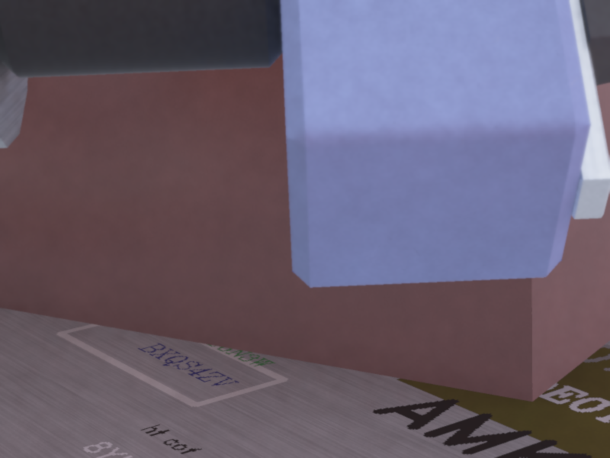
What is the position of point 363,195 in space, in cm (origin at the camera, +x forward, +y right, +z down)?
(28.6, 1.0, -0.6)

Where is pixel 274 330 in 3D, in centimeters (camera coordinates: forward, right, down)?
(57.5, -1.1, 3.7)

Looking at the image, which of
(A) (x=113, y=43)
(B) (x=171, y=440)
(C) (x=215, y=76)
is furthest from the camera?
(C) (x=215, y=76)

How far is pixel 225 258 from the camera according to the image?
0.58m

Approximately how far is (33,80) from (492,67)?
357 mm

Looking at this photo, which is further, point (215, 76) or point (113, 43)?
point (215, 76)

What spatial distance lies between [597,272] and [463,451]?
0.348 feet

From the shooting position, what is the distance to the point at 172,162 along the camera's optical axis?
0.58 meters

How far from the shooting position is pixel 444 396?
0.53 metres

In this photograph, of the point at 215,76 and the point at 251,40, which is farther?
the point at 215,76

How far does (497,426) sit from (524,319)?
3.7 cm

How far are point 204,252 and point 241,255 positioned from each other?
0.054 feet

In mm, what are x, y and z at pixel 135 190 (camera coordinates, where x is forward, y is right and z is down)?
(594, -63, -14)

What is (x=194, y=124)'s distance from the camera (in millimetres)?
572

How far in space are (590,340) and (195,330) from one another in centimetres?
14.6

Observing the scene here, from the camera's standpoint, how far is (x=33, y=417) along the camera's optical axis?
0.53m

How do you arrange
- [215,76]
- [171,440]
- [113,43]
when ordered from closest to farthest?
[113,43]
[171,440]
[215,76]

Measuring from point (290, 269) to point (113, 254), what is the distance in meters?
0.08

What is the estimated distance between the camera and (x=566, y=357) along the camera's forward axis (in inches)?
21.50

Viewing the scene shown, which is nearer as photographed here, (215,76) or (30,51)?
(30,51)

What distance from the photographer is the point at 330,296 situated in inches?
21.98

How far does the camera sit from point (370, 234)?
0.30 m

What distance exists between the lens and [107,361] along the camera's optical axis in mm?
580
